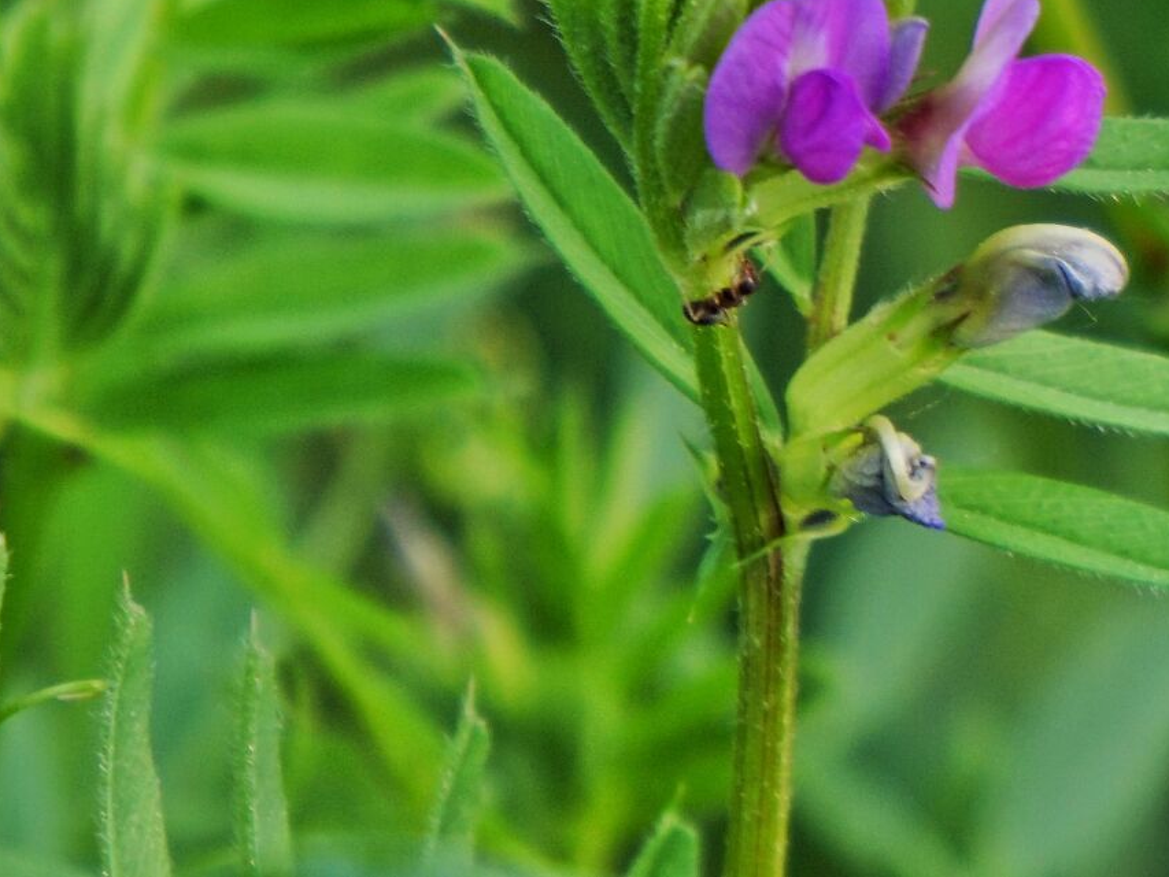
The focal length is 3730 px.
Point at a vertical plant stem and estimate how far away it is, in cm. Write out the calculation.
Position in the image: (755, 610)
Opposite edges: (729, 325), (773, 873)
Size in the image = √((773 − 729)² + (873 − 325)²) = 550 px
Physical size ≈ 2.7 cm
Distance from the camera = focal length × physical size ÷ size in the image = 3730 × 2.7 ÷ 550 = 18.3 cm
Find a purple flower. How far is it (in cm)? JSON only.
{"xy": [1007, 100], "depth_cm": 17.9}
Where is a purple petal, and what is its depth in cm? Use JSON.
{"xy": [748, 87], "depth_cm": 17.1}
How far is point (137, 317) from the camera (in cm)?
25.4
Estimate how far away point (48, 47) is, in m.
0.238
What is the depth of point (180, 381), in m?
0.256
